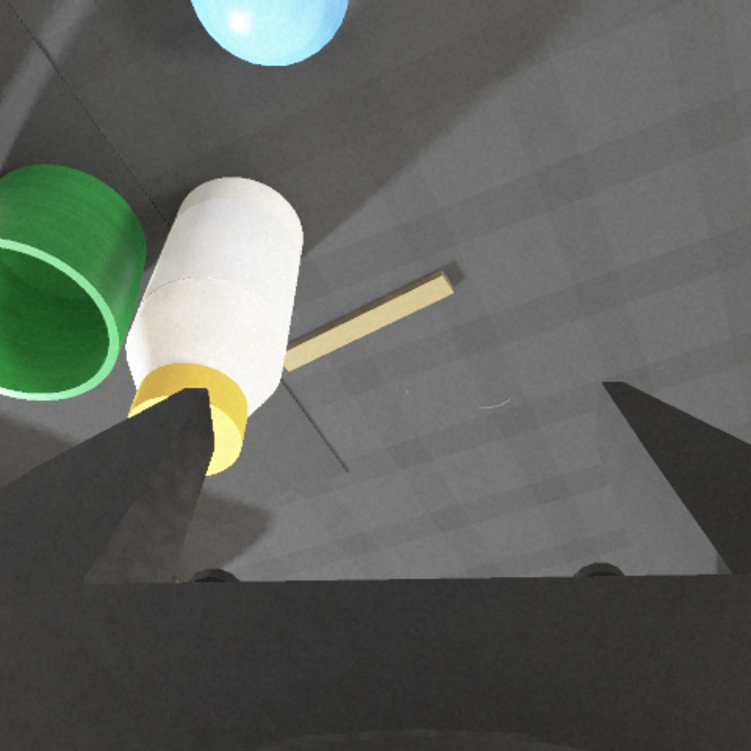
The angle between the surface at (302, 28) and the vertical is 55°.
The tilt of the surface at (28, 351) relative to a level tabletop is 87°.
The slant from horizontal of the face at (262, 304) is 89°.
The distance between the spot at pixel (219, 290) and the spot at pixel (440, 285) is 10.0 cm.
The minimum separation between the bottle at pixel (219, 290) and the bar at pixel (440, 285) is 2.8 cm.
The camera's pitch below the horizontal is 49°.
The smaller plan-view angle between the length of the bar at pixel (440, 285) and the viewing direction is 57°.
